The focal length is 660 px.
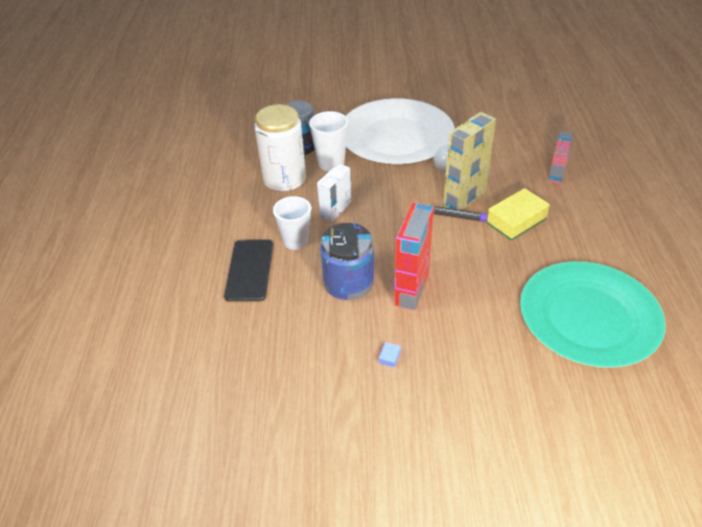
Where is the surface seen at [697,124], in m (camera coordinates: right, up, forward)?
(0.776, 0.310, 1.480)

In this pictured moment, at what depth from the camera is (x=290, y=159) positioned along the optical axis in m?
1.302

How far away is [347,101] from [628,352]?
0.891 m

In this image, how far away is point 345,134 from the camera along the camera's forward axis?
1.349m

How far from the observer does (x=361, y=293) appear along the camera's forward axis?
3.700 ft

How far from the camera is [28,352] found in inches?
42.50

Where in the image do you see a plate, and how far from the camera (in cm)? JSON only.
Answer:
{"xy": [397, 131], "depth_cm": 149.2}

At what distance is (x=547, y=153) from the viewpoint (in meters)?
1.422

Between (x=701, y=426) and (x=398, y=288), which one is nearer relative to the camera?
(x=701, y=426)

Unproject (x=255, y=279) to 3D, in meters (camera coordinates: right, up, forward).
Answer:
(-0.168, -0.028, 1.169)

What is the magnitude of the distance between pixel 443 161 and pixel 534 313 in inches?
15.94

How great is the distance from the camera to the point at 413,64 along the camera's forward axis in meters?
1.715

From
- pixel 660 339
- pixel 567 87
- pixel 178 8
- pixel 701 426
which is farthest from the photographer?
pixel 178 8

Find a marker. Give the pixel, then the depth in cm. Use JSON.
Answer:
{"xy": [460, 213], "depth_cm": 126.9}

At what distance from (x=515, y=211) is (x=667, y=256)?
27.9 centimetres

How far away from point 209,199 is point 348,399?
1.840ft

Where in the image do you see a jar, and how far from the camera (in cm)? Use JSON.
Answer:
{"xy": [280, 147], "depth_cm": 127.7}

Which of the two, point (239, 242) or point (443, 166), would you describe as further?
point (443, 166)

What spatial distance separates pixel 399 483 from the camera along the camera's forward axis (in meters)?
0.898

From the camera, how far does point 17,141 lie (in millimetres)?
1516
